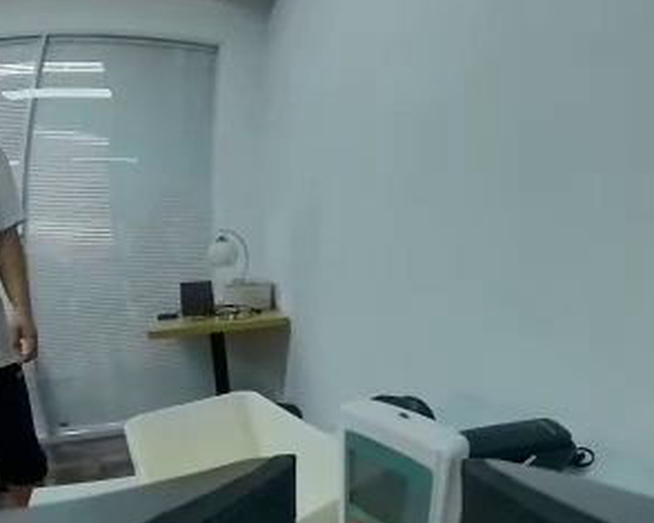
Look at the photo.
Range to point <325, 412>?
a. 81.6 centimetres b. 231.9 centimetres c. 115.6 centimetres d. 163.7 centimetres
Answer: c
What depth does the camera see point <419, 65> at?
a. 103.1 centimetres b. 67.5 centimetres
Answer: b
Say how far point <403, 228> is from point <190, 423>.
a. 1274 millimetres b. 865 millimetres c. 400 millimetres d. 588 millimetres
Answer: d
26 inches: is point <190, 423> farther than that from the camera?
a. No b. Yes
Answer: a
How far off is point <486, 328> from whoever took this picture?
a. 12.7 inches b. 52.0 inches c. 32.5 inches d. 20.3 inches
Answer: d
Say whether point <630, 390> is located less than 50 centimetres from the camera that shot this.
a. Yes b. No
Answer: a
